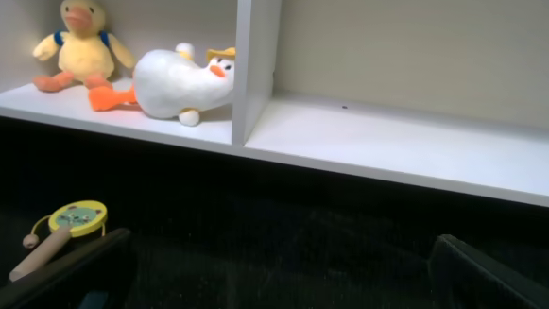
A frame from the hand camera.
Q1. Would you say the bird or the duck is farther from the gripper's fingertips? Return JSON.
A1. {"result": "duck"}

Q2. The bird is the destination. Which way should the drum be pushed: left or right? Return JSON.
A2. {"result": "right"}

